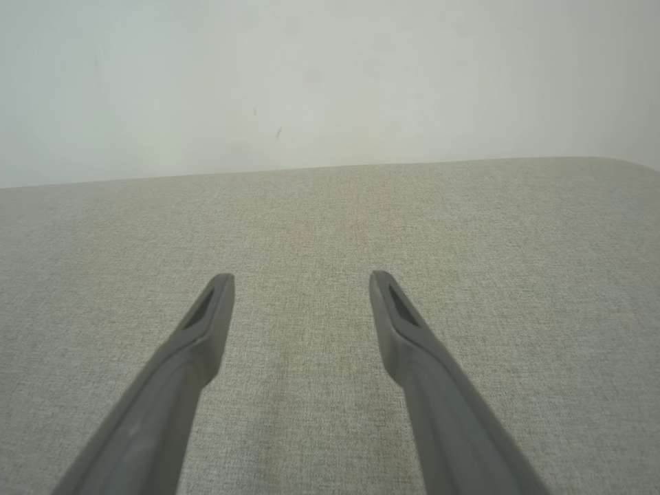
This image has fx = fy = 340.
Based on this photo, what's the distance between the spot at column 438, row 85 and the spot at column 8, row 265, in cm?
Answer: 56.0 cm
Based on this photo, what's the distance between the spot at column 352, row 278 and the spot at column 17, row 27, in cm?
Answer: 66.1 cm
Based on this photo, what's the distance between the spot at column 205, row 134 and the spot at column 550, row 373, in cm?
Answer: 57.1 cm
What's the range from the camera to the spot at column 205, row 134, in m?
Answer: 0.566 m
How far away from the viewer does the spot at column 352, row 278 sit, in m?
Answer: 0.232 m
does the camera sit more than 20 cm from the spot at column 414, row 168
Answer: Yes
